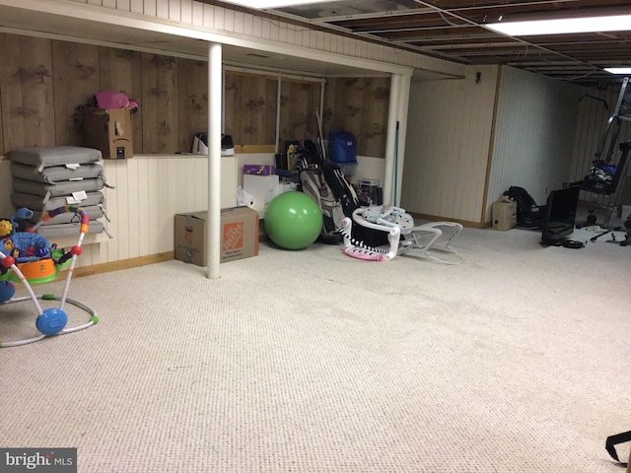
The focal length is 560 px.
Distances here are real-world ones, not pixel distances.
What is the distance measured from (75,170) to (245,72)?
2560 millimetres

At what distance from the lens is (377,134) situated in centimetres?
712

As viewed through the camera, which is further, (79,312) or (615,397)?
(79,312)

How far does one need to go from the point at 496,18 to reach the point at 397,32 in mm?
1057

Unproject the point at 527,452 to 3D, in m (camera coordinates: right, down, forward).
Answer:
(0.94, 0.96, 2.47)

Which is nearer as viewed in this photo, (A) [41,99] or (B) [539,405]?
(B) [539,405]

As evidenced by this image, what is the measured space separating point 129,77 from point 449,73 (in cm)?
400

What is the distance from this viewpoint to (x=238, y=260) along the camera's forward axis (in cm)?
534

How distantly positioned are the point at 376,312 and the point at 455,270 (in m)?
1.56

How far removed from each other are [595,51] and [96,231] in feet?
17.0

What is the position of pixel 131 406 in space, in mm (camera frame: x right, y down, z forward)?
(-882, 815, 2678)

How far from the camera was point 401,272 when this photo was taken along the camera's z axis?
521cm

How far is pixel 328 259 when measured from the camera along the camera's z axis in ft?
18.2

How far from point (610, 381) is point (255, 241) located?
335cm

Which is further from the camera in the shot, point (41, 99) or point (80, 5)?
point (41, 99)

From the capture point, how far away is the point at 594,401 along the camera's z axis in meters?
2.95

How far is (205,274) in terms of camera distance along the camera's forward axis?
486 centimetres

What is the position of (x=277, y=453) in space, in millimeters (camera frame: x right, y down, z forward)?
(-160, 917, 2355)

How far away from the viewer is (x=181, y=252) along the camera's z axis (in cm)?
523

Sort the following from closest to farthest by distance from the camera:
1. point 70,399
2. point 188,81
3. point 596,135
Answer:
point 70,399, point 188,81, point 596,135

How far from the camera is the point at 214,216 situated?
472 centimetres

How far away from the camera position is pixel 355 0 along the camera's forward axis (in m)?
3.86

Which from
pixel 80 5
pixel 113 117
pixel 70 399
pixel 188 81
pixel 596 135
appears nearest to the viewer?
pixel 70 399
